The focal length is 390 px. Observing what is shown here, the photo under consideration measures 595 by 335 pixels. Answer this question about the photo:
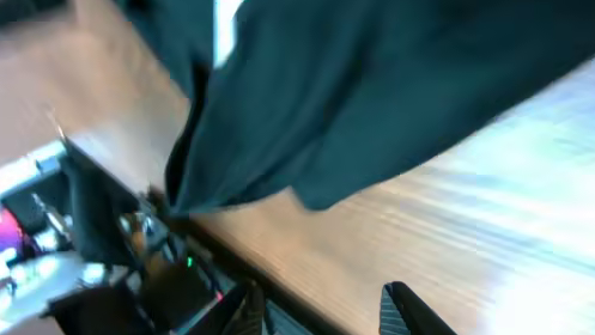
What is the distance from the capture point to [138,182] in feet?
1.823

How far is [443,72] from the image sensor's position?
0.454 ft

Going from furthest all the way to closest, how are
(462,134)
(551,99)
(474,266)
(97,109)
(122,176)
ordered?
(122,176) > (97,109) > (474,266) > (462,134) > (551,99)

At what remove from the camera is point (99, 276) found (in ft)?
1.259

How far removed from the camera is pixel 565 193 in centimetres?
13.1

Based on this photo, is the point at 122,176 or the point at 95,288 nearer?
the point at 95,288

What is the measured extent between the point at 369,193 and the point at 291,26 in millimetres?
94

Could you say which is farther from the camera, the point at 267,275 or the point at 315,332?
the point at 267,275

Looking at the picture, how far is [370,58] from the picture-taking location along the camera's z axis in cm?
16.0

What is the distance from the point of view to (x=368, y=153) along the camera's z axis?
187 mm

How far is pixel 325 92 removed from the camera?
18.5 cm

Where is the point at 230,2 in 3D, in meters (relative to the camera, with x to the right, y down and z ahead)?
(-0.035, -0.088, 0.206)

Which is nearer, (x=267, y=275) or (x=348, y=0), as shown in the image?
(x=348, y=0)

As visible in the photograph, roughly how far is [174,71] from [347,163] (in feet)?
0.543

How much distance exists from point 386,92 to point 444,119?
0.092 feet

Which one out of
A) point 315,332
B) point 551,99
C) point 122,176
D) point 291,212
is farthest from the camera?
point 122,176

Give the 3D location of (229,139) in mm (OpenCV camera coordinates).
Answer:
(-44, -19, 257)

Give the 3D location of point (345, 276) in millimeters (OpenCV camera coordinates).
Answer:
(34, 76, 271)

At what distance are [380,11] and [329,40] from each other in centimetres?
2.9

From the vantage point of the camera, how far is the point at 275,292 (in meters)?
0.377

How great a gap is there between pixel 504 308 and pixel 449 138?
90 millimetres

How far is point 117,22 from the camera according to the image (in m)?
0.329

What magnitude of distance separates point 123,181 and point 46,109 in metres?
0.283
